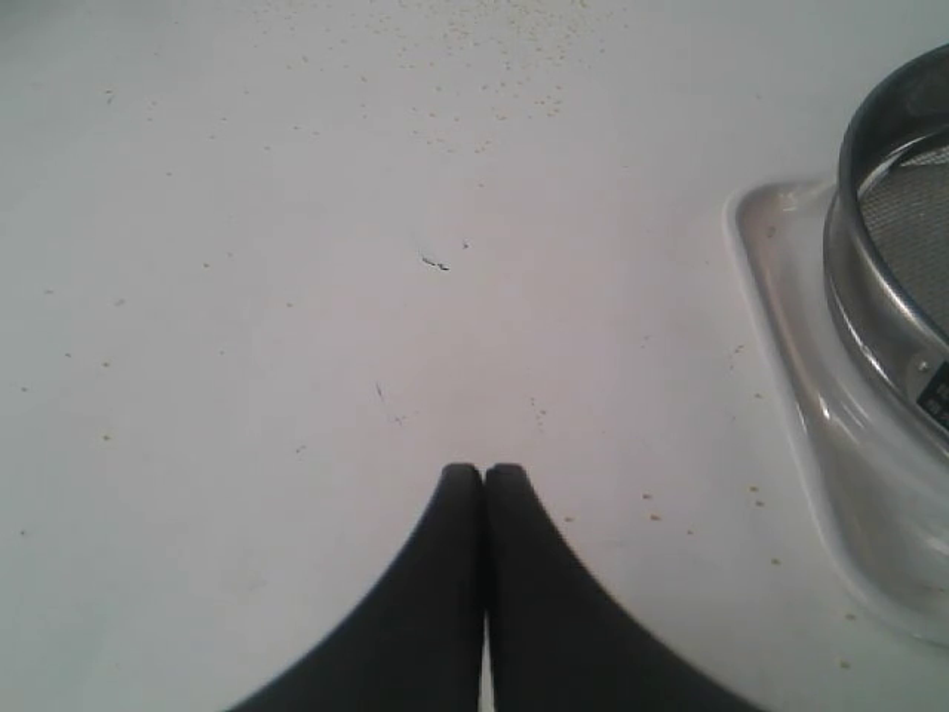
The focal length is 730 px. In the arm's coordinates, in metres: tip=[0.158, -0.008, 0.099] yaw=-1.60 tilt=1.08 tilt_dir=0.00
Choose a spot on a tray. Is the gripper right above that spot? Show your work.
Tray: pixel (785, 341)
Where the gripper would land: (497, 698)
Offset right in the image: about 0.108 m
Offset up in the image: about 0.116 m
Image right, in the arm's axes = (cos(yaw), sin(yaw)) = (cos(-1.60), sin(-1.60)) = (-0.029, -1.000)
Image up, in the arm's axes = (-sin(yaw), cos(yaw)) = (1.000, -0.029)
Move = offset right * image right + offset up * image up = 0.108 * (-0.029, -1.000) + 0.116 * (1.000, -0.029) = (0.113, -0.111) m
Goal = tip + move = (0.158, -0.008) + (0.113, -0.111) = (0.271, -0.119) m
Distance to move = sqrt(0.113^2 + (-0.111)^2) = 0.158 m
Lined up (within 0.02 m)? 0.158 >= 0.02, so no
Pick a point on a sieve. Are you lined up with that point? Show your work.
Sieve: pixel (890, 281)
Where the gripper would land: (497, 698)
Offset right in the image: about 0.118 m
Offset up in the image: about 0.095 m
Image right, in the arm's axes = (cos(yaw), sin(yaw)) = (cos(-1.60), sin(-1.60)) = (-0.029, -1.000)
Image up, in the arm's axes = (-sin(yaw), cos(yaw)) = (1.000, -0.029)
Move = offset right * image right + offset up * image up = 0.118 * (-0.029, -1.000) + 0.095 * (1.000, -0.029) = (0.092, -0.121) m
Goal = tip + move = (0.158, -0.008) + (0.092, -0.121) = (0.250, -0.129) m
Distance to move = sqrt(0.092^2 + (-0.121)^2) = 0.152 m
Lined up (within 0.02 m)? 0.152 >= 0.02, so no
